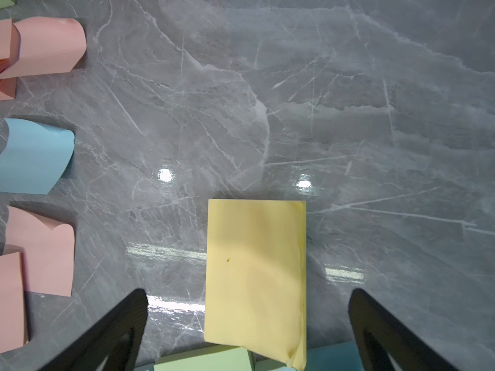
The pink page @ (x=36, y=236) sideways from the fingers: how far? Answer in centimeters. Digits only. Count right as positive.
-20.2
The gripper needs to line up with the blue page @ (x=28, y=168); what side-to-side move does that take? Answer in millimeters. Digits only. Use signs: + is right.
-206
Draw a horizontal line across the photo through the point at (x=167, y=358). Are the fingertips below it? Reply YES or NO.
NO
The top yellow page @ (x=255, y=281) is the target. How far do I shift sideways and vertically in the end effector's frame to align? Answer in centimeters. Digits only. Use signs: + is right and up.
(0.4, -4.0)
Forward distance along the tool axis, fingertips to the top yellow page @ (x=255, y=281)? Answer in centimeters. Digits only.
4.2
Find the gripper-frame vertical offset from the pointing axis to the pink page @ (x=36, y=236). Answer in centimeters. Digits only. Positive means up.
-4.4
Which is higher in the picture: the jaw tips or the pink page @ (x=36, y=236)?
the pink page @ (x=36, y=236)
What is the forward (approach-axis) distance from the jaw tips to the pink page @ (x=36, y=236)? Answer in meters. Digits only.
0.090
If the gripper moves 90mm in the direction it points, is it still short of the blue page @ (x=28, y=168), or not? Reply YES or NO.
YES
